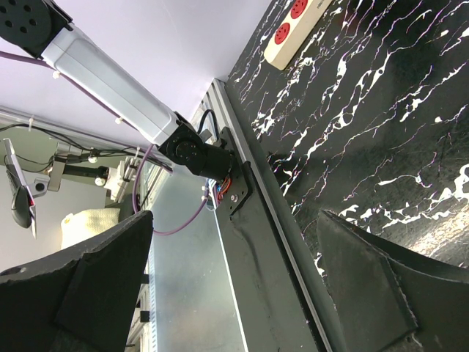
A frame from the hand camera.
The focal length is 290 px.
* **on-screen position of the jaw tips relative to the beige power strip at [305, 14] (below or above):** below
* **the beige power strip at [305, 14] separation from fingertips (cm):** 41.0
